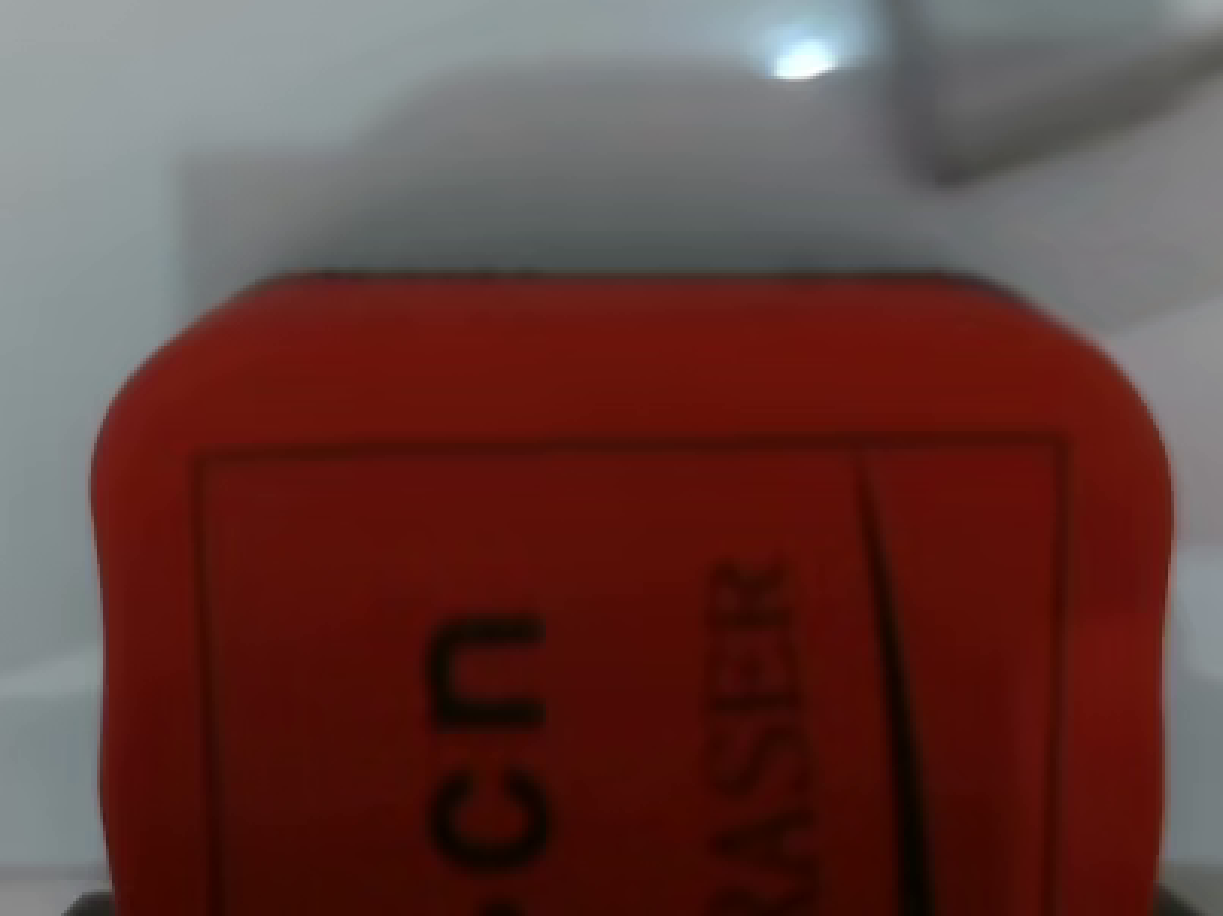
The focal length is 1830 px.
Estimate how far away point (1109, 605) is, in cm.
8.7
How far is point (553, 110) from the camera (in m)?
0.107
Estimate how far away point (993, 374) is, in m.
0.086
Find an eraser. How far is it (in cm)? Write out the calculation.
Position in the image: (620, 677)
Edge pixels: (104, 749), (1163, 749)
Size in the image = 1163 - 104 = 1059 px
Physical size: about 5.0 cm
Distance = focal length * physical size / size in the image = 1830 * 5.0 / 1059 = 8.6 cm
